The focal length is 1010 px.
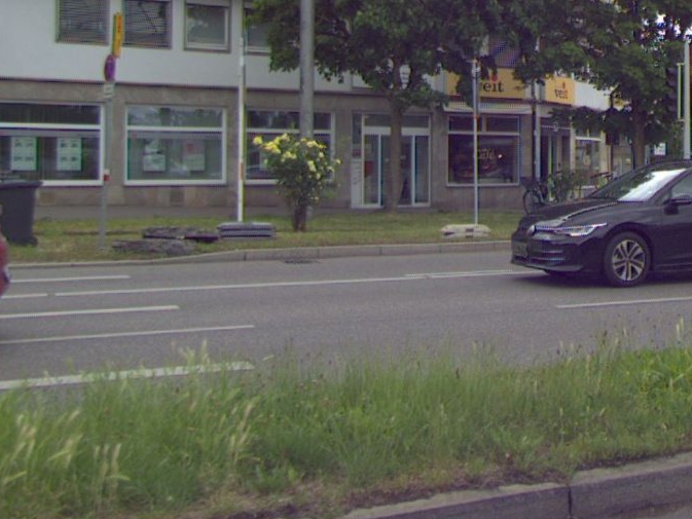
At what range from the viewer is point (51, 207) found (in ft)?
25.7

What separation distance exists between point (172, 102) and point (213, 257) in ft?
53.0

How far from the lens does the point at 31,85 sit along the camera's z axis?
27.9 m

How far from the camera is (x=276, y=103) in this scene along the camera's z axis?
33.0m

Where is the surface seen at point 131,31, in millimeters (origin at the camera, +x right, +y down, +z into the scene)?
(-5814, -6079, 28823)

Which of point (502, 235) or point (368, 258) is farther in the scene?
point (502, 235)

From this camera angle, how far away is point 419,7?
23.8 metres

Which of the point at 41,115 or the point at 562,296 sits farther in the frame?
the point at 41,115

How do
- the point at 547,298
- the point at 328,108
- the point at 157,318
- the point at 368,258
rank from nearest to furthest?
the point at 157,318, the point at 547,298, the point at 368,258, the point at 328,108

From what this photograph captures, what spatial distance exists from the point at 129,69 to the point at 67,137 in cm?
236

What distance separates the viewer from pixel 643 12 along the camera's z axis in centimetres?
2846

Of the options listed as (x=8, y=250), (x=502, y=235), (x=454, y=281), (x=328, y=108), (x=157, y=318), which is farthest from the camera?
(x=328, y=108)

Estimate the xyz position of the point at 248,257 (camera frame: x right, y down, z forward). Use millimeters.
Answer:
(-1299, -49, 14575)

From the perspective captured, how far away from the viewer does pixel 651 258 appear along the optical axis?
449 inches

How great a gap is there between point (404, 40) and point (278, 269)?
13.8 m

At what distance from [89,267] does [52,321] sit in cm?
148

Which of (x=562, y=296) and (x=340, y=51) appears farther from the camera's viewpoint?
(x=340, y=51)

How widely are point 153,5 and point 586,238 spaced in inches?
871

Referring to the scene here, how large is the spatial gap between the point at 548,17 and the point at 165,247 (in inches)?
715

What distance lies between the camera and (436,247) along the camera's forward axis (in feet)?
51.7

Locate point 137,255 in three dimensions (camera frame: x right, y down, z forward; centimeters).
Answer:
(-278, -9, 1460)

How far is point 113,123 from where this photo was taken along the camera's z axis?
28798mm

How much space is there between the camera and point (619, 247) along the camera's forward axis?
37.4ft
